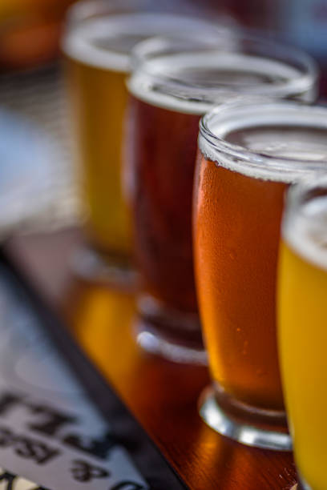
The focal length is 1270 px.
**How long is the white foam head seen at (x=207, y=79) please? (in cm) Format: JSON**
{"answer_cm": 5.7}

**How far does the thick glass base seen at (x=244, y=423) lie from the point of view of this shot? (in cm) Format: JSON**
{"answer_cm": 38.2}

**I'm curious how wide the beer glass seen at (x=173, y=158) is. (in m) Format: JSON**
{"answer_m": 0.064}

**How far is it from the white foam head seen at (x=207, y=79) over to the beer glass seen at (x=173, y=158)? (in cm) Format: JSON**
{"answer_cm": 3.6}

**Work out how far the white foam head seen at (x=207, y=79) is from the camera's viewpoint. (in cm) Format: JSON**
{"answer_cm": 43.1}

